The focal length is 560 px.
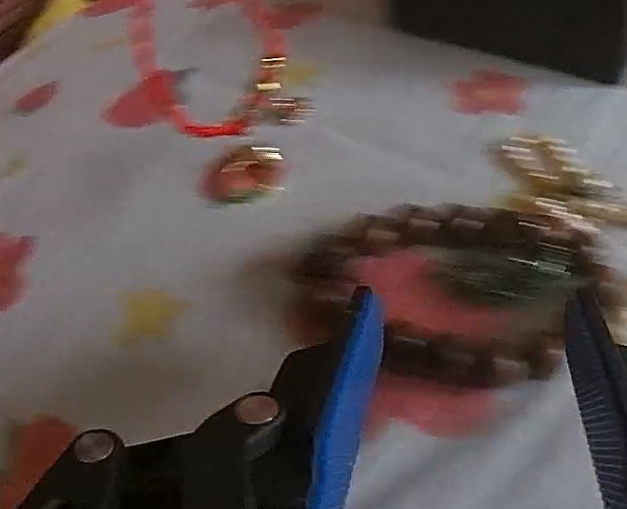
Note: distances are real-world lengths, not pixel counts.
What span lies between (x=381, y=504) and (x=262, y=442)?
68 millimetres

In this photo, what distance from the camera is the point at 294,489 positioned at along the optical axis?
7.4 cm

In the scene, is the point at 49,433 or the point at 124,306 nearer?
the point at 49,433

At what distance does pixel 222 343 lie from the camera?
0.582 feet

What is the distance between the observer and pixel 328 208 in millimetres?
204

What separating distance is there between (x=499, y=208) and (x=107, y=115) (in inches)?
8.39

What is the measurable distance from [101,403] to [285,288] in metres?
0.075

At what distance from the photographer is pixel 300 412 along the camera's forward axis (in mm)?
87

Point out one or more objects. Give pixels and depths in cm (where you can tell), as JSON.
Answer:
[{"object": "brown beads", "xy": [441, 280], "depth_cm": 17.1}, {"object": "bracelet", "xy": [204, 62]}]

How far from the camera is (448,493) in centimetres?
13.1

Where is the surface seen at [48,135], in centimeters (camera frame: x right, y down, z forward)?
(-15.4, -5.9, 28.9)

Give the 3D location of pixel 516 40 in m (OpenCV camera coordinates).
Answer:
(0.089, -0.096, 0.227)

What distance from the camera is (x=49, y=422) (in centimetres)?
17.2

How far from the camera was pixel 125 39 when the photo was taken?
0.348 m

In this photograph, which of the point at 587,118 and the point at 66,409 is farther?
the point at 587,118

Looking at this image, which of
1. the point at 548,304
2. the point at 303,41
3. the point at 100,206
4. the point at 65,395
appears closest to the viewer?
the point at 548,304

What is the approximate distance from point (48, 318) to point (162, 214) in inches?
2.51

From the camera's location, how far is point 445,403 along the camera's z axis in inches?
5.77
